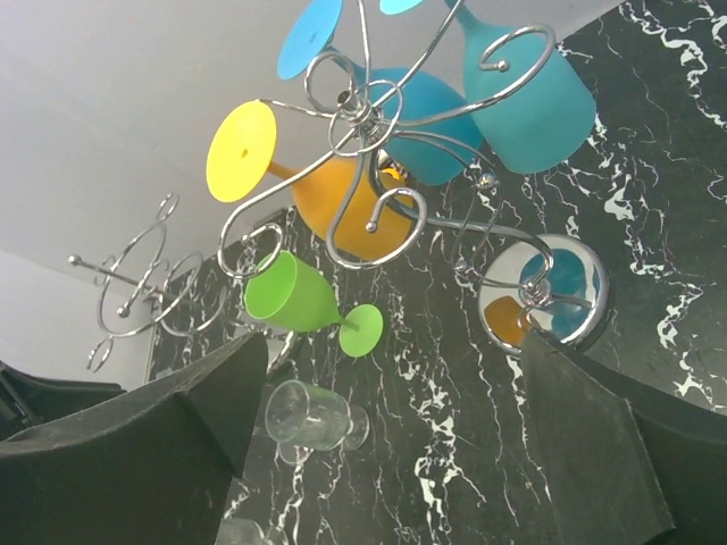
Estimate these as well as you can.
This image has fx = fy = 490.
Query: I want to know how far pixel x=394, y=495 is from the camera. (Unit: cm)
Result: About 54.5 centimetres
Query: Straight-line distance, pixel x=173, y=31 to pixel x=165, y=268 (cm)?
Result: About 52.9 centimetres
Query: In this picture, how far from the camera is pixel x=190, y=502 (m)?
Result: About 0.097 metres
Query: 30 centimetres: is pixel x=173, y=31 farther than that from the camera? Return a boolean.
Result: True
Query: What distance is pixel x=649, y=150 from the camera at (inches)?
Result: About 20.4 inches
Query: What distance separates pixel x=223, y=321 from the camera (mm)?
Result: About 882 millimetres
